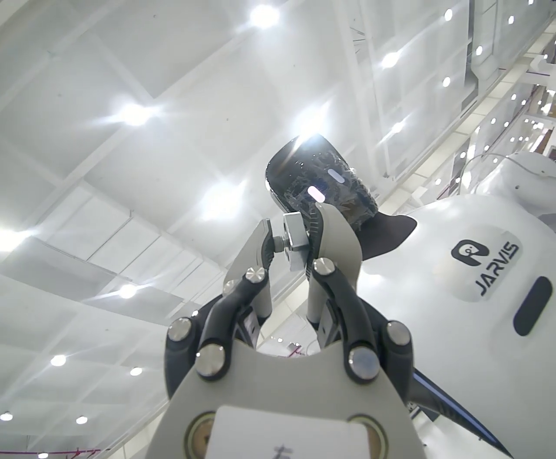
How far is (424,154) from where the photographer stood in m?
5.121

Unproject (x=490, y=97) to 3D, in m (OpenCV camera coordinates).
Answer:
(4.867, -2.933, 4.679)

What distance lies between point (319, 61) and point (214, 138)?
2.114m

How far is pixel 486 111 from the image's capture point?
181.98 inches

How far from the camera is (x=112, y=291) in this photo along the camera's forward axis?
3.487 metres

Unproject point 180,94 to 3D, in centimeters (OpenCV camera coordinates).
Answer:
(-148.3, -175.5, 280.8)

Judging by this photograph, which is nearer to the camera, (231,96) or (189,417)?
(189,417)

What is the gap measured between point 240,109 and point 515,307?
12.016ft

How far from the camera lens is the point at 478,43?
4052 millimetres

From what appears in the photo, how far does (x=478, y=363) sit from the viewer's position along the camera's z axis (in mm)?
189

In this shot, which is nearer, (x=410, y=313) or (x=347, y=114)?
(x=410, y=313)

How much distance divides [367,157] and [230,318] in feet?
16.577

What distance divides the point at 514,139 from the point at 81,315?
9943mm

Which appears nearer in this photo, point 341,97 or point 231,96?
point 231,96

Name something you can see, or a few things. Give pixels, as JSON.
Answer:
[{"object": "small silver block", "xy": [292, 244]}]

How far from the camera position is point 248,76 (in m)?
3.042

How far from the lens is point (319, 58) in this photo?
10.814ft

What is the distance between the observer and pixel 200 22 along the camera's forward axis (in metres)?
2.386
